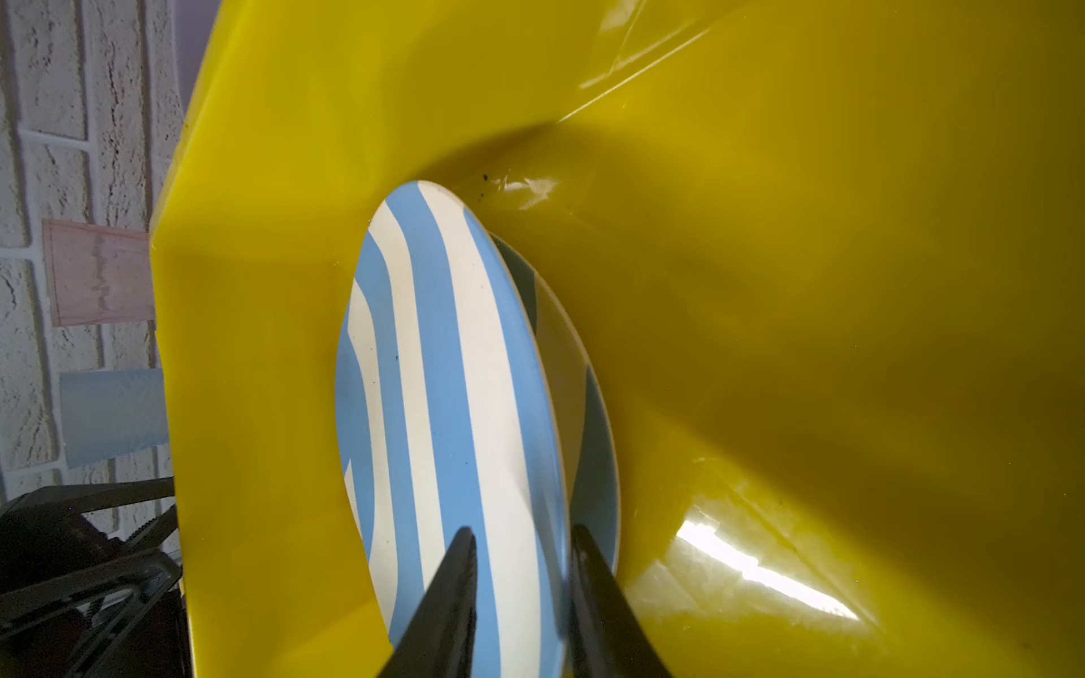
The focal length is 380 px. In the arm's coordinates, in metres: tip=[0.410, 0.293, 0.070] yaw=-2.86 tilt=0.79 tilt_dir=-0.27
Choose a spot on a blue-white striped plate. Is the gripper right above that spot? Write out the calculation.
Blue-white striped plate: pixel (450, 448)
Going straight down, the gripper lands at: (533, 534)
Error right in the image ≈ -0.046 m
Error up in the image ≈ 0.008 m
Image right, in the arm's axes = (cos(yaw), sin(yaw)) = (cos(-2.86), sin(-2.86)) = (-0.961, -0.278)
Image up, in the arm's axes = (-sin(yaw), cos(yaw)) = (0.278, -0.961)
Move = error right × image right + error up × image up = -0.046 × (-0.961, -0.278) + 0.008 × (0.278, -0.961) = (0.046, 0.005) m
Target = tip + move = (0.410, 0.293) + (0.046, 0.005) = (0.456, 0.298) m
Distance to move = √(0.046² + 0.005²) = 0.046 m
Lined up (within 0.02 m)? 0.046 ≥ 0.02, so no
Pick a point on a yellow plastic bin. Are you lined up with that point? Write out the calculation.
Yellow plastic bin: pixel (785, 189)
Going straight down, the gripper lands at: (533, 534)
Error right in the image ≈ 0.047 m
Error up in the image ≈ 0.083 m
Image right, in the arm's axes = (cos(yaw), sin(yaw)) = (cos(-2.86), sin(-2.86)) = (-0.961, -0.278)
Image up, in the arm's axes = (-sin(yaw), cos(yaw)) = (0.278, -0.961)
Move = error right × image right + error up × image up = 0.047 × (-0.961, -0.278) + 0.083 × (0.278, -0.961) = (-0.022, -0.093) m
Target = tip + move = (0.410, 0.293) + (-0.022, -0.093) = (0.388, 0.200) m
Distance to move = √((-0.022)² + (-0.093)²) = 0.096 m
Lined up (within 0.02 m)? 0.096 ≥ 0.02, so no
